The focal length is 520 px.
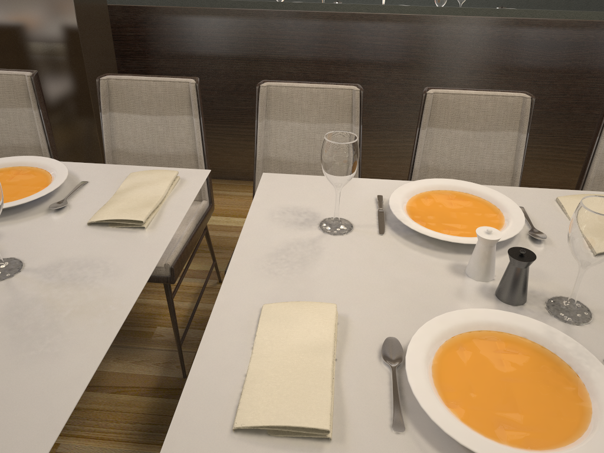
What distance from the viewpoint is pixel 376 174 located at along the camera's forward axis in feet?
10.0

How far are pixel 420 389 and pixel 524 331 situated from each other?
25cm

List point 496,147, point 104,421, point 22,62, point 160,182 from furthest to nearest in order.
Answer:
point 22,62
point 496,147
point 104,421
point 160,182

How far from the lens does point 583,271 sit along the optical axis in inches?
37.2

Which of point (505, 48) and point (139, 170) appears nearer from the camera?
point (139, 170)

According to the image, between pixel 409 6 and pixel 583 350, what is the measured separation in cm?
228

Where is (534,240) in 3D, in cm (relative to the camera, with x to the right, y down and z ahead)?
(54, 8, 121)

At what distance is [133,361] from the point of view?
1873 millimetres

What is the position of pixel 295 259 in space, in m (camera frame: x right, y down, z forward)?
(-0.01, 0.12, 1.13)

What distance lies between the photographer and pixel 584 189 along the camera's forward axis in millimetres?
1816

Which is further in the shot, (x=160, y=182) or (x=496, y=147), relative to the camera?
(x=496, y=147)

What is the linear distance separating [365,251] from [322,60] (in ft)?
5.97

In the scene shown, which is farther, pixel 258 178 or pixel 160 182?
pixel 258 178

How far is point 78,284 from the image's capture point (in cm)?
104

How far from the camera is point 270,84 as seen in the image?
1785 mm

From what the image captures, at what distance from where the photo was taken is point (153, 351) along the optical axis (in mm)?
1918

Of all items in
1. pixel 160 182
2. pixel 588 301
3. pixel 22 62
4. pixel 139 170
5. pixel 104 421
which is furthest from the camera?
pixel 22 62

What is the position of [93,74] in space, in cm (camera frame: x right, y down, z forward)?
(-94, -59, 236)

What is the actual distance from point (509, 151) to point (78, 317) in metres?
1.45

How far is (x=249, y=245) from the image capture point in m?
1.17

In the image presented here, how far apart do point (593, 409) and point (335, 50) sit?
89.1 inches

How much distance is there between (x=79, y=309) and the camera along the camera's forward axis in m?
0.98

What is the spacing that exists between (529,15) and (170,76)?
1.91 meters
